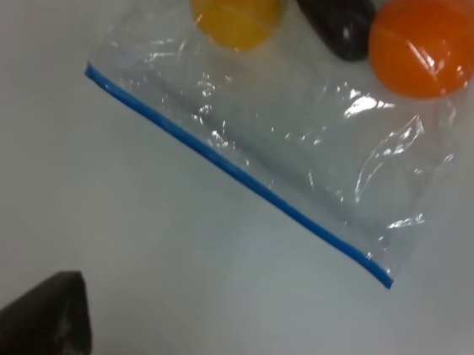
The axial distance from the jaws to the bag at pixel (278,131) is 30cm.
